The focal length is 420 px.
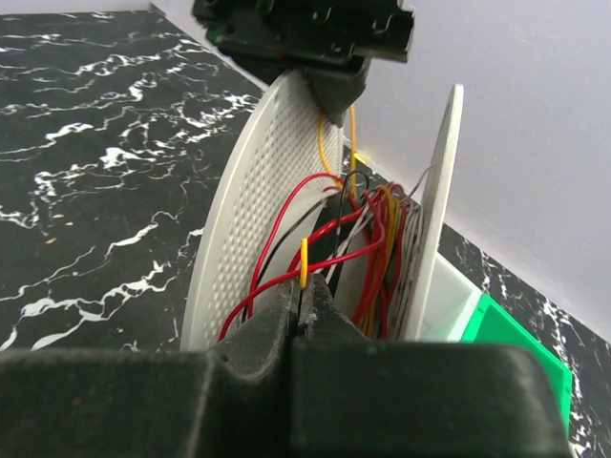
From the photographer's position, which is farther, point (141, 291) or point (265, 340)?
point (141, 291)

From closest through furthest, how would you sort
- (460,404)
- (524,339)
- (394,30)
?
(460,404)
(394,30)
(524,339)

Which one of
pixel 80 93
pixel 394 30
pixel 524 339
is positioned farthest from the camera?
pixel 80 93

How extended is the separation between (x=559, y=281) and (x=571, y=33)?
1.278ft

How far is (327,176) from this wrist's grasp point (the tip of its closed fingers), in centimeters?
8.8

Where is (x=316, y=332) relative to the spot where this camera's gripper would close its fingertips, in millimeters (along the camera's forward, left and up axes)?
(-60, -3, -3)

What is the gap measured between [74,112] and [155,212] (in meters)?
0.159

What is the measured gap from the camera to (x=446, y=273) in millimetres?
449

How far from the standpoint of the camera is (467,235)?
0.701m

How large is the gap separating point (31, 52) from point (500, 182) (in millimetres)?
672

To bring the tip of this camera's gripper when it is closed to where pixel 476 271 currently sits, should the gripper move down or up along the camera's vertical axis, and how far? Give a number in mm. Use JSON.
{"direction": "down", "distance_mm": 47}

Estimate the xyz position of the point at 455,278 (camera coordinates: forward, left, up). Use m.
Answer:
(0.445, -0.165, -0.054)

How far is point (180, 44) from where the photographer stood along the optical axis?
69.8 centimetres

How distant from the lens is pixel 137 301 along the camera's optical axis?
34.0cm

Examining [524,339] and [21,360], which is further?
[524,339]

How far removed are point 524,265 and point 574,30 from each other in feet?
1.204

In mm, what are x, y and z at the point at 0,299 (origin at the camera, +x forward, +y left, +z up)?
(296, 213, -49)

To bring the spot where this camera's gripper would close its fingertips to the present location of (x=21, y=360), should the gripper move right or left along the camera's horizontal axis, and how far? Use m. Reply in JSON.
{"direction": "left", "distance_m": 0.023}

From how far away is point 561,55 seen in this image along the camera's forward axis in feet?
1.817

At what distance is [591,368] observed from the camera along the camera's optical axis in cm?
59.0

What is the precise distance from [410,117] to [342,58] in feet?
1.873

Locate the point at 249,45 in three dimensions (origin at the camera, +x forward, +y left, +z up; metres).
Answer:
(0.147, 0.019, 0.065)

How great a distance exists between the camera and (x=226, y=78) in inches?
27.03

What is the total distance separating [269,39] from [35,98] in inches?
16.43

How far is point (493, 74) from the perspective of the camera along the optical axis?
597 mm

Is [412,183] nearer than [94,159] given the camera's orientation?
No

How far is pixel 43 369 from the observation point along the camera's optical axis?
0.034 metres
